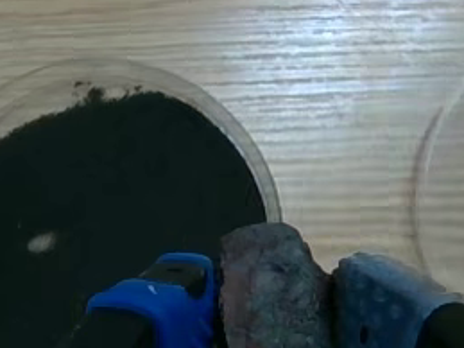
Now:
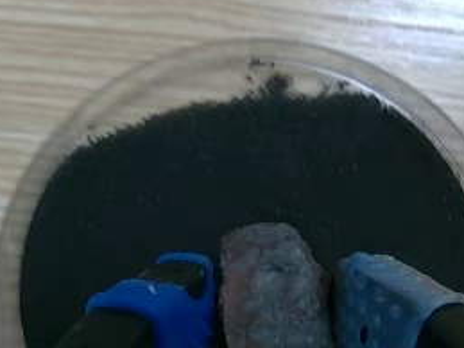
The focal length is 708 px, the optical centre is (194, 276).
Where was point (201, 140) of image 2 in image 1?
[51, 140]
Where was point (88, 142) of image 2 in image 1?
out of view
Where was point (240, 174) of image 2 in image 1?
[82, 158]
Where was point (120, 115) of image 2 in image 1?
out of view
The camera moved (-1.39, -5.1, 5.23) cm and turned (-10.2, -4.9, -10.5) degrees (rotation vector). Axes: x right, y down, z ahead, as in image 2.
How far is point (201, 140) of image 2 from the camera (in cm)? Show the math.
In image 1: (51, 140)
Lens distortion: small
With the camera's turn undone = (51, 140) rotated by (10.2, 4.9, 10.5) degrees = (147, -13)
Parallax in y = -13 - 140 = -153 px
Pixels from centre = -13 - 276 = -289 px
Depth = (focal length × move down - pixels from centre × move ahead) / parallax = (708 × (-5.1) - (-289) × 5.23) / (-153) = (-3610.8 - (-1511.47)) / (-153) = -2099.33 / (-153) = 13.7 cm
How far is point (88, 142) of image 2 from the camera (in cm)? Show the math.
In image 1: out of view, so can't triangulate
Depth ≈ 13.7 cm
